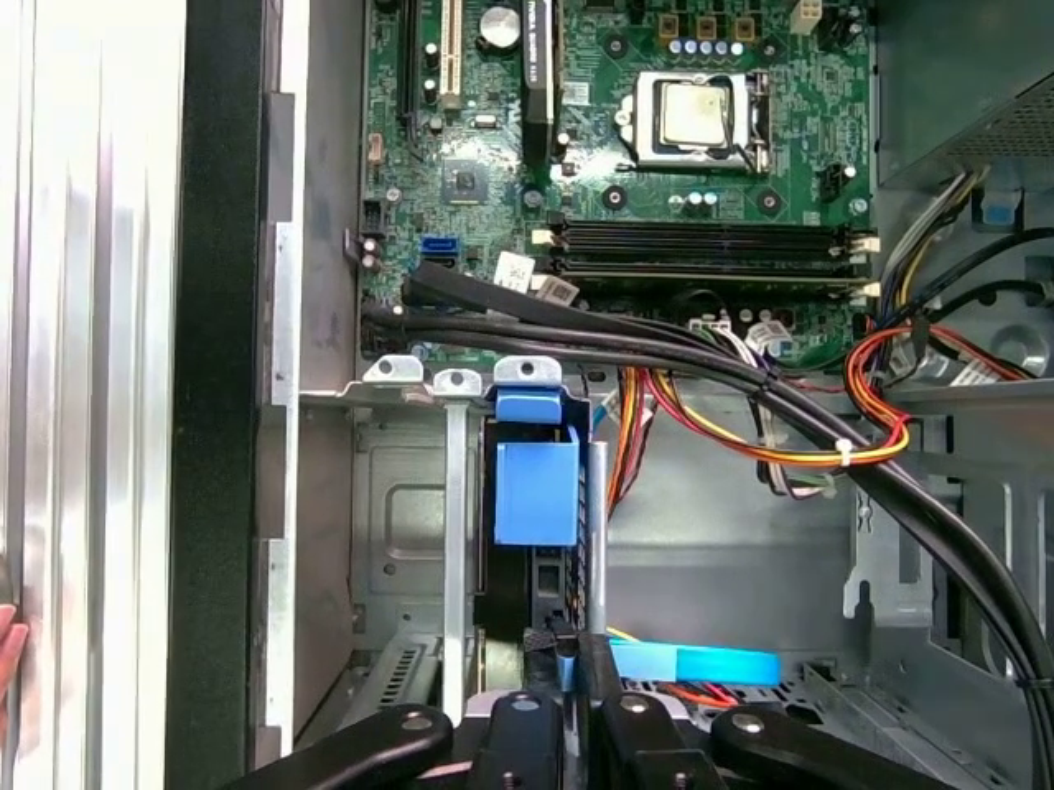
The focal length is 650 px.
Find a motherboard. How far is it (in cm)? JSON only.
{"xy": [661, 157], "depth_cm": 31.0}
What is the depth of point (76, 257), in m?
0.324
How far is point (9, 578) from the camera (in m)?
0.317
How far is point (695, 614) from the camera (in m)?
0.322
